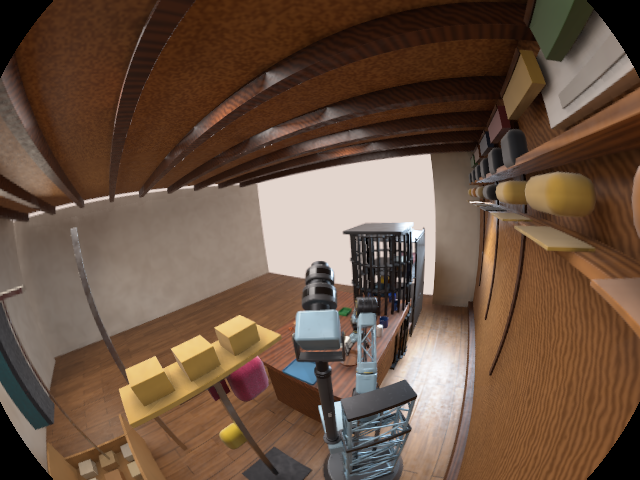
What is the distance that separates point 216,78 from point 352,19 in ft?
2.443

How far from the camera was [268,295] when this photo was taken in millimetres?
5040

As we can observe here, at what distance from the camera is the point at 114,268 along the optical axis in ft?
10.016

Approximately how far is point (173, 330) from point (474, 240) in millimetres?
5899

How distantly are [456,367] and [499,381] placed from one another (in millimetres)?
1389

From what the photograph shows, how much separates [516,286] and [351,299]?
6.503 ft

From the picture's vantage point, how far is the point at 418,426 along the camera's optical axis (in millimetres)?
1378

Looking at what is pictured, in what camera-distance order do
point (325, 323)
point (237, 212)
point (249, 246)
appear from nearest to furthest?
point (325, 323) < point (237, 212) < point (249, 246)

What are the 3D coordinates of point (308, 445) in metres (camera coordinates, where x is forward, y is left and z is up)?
(1.361, 0.107, -1.910)

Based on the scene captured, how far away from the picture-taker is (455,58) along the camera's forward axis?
0.691 metres

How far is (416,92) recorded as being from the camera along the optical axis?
3.476ft

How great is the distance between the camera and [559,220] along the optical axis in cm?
48.7

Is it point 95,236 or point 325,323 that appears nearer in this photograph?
point 325,323

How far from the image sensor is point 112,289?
297.7 cm

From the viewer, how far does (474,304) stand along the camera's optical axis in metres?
2.945

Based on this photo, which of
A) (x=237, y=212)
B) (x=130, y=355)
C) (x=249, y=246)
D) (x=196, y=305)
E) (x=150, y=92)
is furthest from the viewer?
(x=249, y=246)

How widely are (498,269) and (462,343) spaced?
1.499 metres

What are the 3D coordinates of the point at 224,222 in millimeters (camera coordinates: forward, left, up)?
(5481, 2599, 476)

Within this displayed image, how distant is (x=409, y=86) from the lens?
3.513 ft

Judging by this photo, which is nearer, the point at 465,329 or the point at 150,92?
the point at 150,92

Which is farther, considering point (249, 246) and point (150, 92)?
point (249, 246)

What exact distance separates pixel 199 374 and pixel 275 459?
66.05 inches

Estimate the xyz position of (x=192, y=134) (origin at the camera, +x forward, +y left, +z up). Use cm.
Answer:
(139.9, 103.6, 85.8)
